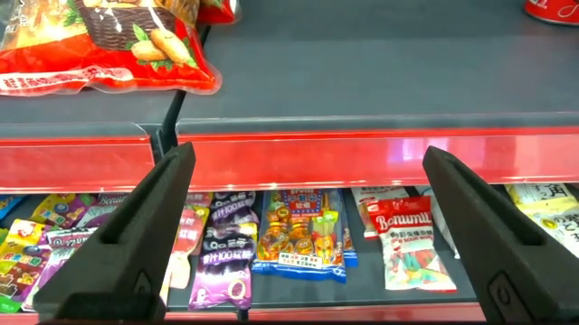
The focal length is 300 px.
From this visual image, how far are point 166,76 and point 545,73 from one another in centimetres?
26.5

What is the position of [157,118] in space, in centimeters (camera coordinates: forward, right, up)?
(18.5, -8.1, 3.1)

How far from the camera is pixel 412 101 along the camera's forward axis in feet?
0.619

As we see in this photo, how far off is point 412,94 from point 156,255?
0.177 m

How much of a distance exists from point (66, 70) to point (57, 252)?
0.399 metres

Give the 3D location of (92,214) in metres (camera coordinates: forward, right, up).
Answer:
(0.519, -0.342, -0.081)

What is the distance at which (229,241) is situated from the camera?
1.588ft

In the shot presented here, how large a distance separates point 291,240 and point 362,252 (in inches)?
4.58

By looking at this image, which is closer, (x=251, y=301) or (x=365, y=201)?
(x=251, y=301)

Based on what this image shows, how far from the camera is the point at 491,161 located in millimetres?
178

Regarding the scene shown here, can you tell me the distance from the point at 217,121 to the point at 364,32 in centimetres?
16.3

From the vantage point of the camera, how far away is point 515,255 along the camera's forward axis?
0.073 meters

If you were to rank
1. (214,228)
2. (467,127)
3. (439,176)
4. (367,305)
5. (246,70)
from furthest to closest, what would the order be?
(214,228)
(367,305)
(246,70)
(467,127)
(439,176)

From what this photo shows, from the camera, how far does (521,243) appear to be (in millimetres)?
80

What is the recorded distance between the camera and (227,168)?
18.1 centimetres

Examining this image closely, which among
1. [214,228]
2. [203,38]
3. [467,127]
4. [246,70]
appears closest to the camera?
[467,127]

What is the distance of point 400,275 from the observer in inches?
17.37

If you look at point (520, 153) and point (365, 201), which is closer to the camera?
point (520, 153)

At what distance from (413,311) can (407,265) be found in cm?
6.2

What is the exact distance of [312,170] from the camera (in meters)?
0.181

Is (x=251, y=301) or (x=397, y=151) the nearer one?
(x=397, y=151)

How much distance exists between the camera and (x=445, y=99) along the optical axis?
0.189m

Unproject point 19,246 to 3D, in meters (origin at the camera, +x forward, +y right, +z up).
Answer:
(0.494, -0.445, -0.131)
